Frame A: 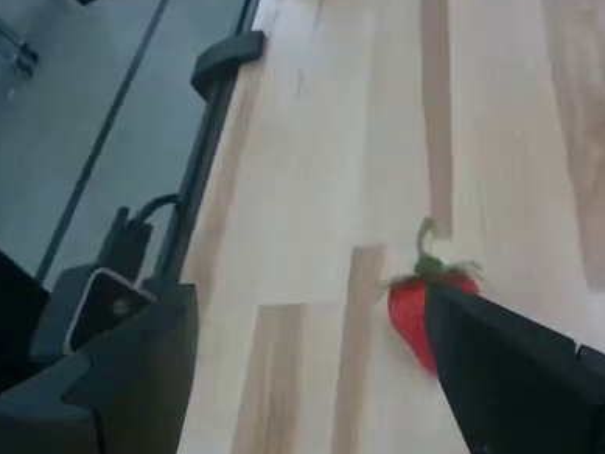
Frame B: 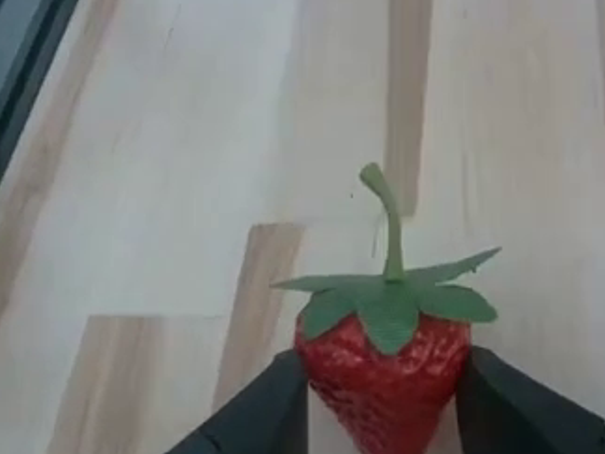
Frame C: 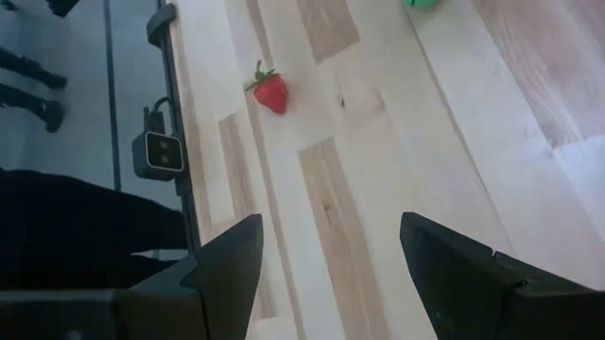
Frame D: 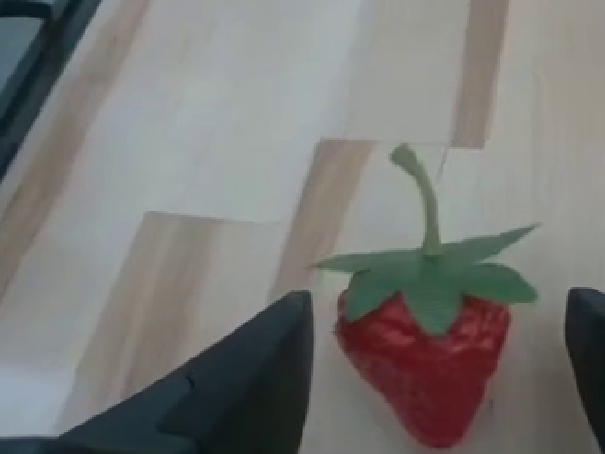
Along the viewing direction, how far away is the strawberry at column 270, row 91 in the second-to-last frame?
0.29m

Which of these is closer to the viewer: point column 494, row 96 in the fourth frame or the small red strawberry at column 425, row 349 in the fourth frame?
The small red strawberry at column 425, row 349 in the fourth frame

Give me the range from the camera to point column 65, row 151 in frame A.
2.22m

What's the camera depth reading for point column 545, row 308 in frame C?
0.05m

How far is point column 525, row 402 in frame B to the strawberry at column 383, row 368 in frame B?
0.02m

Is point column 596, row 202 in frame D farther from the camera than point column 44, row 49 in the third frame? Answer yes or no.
No

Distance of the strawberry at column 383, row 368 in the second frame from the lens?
0.09m

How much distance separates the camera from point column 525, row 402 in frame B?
0.08m

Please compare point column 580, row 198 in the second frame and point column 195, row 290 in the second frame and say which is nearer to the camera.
Point column 580, row 198 in the second frame

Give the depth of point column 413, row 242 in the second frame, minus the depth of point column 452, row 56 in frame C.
-0.09m

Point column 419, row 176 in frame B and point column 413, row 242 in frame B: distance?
0.02m

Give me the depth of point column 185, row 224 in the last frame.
0.16m

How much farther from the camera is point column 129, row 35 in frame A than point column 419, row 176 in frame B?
2.42m

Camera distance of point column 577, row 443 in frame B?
0.07m

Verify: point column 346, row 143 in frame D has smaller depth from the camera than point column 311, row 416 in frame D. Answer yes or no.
No

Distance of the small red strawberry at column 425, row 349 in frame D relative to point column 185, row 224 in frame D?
0.09m

